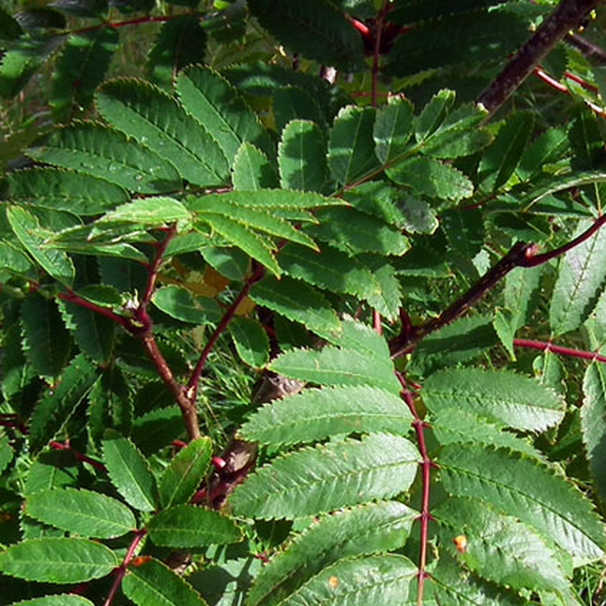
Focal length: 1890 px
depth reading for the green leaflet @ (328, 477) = 50cm
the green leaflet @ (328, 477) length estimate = 5cm
